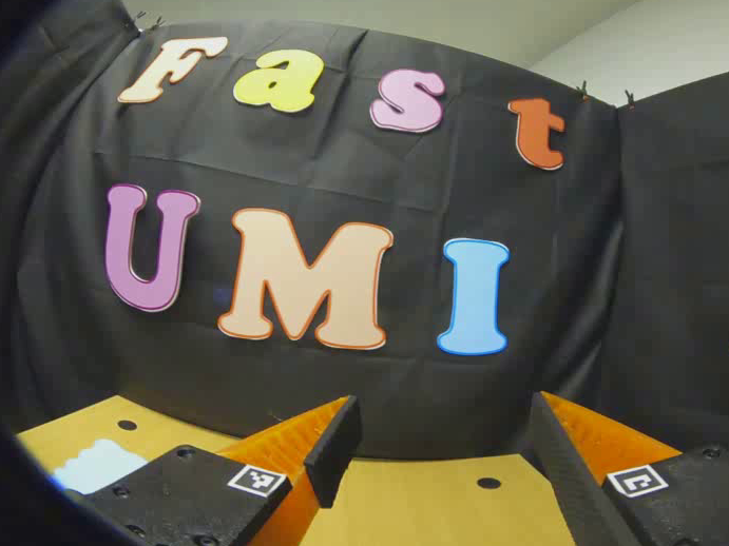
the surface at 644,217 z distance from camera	57 cm.
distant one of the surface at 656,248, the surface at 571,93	The surface at 571,93.
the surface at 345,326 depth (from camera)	71 cm.
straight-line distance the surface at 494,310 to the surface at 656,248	42 cm.
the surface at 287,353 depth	72 cm.
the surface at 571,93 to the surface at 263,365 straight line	109 cm.
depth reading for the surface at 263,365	72 cm.
